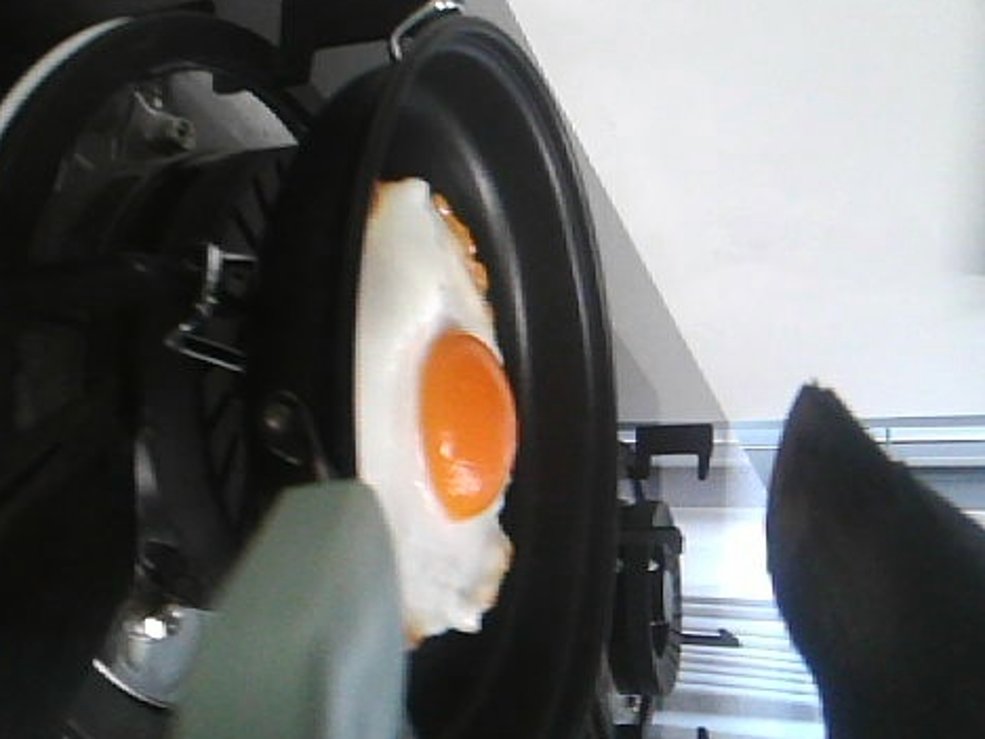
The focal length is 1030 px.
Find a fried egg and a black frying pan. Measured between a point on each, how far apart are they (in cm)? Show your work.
Fried egg: pixel (436, 430), depth ≈ 21.5 cm
Black frying pan: pixel (461, 116), depth ≈ 25.1 cm
Difference across the image ≈ 7.1 cm
Depth difference = 25.1 - 21.5 = 3.6 cm
Total distance = sqrt(difference across the image^2 + depth difference^2) = sqrt(7.1^2 + 3.6^2) = 8.0 cm
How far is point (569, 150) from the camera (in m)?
0.28
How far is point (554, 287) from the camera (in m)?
0.29
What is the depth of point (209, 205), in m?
0.23
